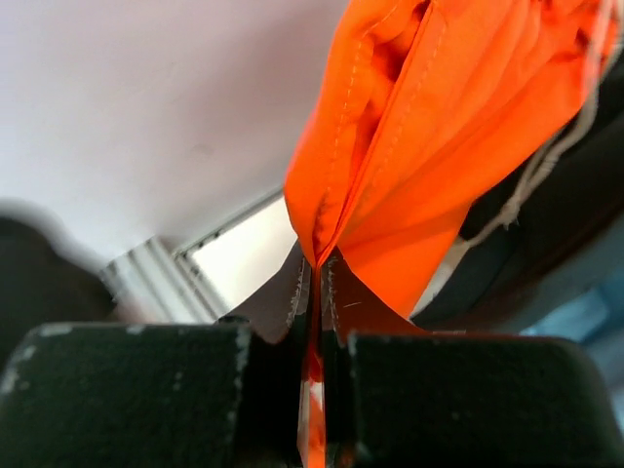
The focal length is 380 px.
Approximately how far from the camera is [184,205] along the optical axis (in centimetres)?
55.5

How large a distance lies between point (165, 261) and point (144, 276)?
1.40 inches

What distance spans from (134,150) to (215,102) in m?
0.114

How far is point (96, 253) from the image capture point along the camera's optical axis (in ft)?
1.639

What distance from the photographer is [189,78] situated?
432 mm

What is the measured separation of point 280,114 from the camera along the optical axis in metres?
0.560

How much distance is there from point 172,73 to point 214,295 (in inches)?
11.89

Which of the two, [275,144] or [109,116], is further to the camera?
[275,144]

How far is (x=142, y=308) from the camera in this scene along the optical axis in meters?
0.538

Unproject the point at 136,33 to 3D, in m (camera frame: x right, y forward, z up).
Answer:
(-0.181, 0.365, 0.186)

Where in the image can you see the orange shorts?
(439, 127)

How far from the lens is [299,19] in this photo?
47.7cm

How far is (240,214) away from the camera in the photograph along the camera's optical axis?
0.649m

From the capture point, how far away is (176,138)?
18.60 inches

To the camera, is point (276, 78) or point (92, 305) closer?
point (92, 305)

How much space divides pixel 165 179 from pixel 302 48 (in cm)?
24.9

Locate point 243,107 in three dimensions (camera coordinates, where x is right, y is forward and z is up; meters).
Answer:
(-0.108, 0.510, 0.160)

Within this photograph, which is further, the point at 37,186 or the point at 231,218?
the point at 231,218
